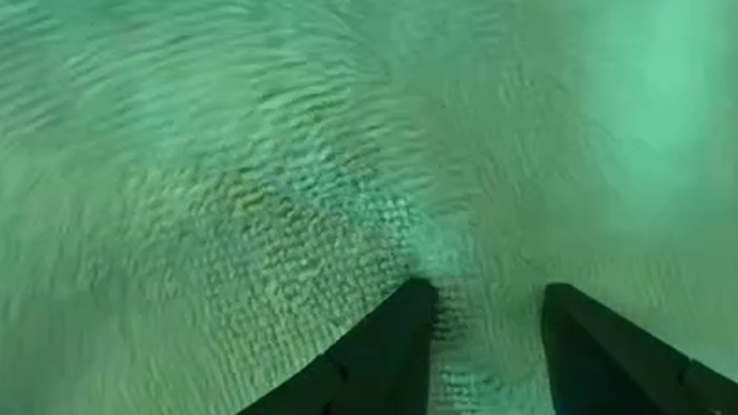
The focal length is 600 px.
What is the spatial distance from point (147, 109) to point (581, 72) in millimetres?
74

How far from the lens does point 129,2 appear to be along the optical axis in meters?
0.099

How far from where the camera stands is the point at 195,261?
105 millimetres

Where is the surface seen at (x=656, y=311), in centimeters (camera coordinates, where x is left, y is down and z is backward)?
(-5.5, 2.0, -10.8)

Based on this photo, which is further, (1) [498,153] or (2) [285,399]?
(1) [498,153]

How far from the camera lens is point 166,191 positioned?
10.3 centimetres

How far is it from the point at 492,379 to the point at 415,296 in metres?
0.026

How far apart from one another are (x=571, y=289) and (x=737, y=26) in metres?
0.057

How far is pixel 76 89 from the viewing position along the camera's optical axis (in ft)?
0.331

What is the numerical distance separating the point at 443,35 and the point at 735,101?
0.056 metres

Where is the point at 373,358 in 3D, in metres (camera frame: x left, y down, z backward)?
(-0.001, 0.019, -0.074)

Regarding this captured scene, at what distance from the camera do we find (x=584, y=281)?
10.8cm

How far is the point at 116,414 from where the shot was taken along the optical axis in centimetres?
10.8

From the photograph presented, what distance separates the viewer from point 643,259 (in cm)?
10.7

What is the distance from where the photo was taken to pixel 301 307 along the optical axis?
107 mm

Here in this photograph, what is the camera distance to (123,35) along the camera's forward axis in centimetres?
10.0

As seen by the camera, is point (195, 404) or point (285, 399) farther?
point (195, 404)

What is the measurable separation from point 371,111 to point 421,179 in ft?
0.047

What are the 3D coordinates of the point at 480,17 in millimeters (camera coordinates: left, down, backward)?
(-19, -33, -100)

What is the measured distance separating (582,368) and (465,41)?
0.057 m

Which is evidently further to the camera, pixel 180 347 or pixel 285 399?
pixel 180 347
